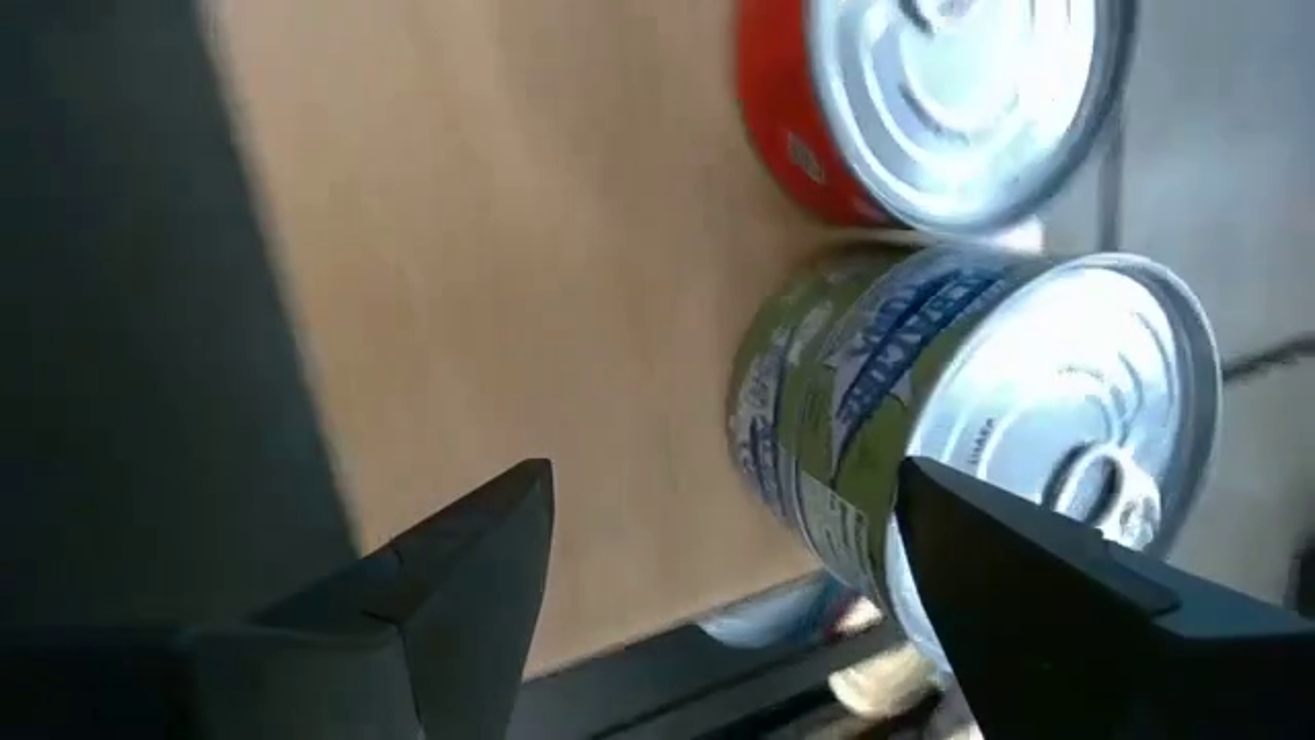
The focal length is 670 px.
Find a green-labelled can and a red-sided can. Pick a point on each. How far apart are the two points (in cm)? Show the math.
Green-labelled can: pixel (966, 440), depth: about 12.0 cm
Red-sided can: pixel (935, 103), depth: about 13.6 cm
Offset in the image plane: about 6.7 cm
Depth offset = 13.6 - 12.0 = 1.6 cm
Straight-line distance = sqrt(offset in the image plane^2 + depth offset^2) = sqrt(6.7^2 + 1.6^2) = 6.9 cm
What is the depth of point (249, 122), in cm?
11.9
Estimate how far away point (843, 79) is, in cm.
12.7
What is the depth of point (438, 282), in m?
0.137
